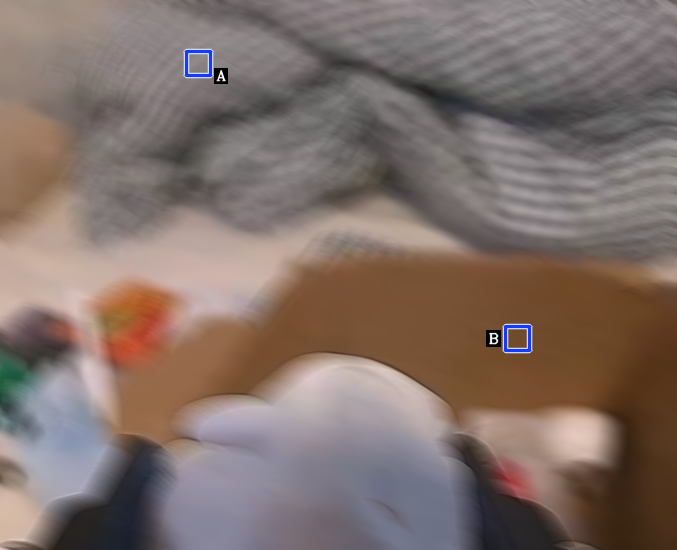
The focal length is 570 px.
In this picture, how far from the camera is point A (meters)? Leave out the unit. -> 0.650
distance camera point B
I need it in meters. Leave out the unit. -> 0.345
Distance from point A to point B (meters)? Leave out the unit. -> 0.510
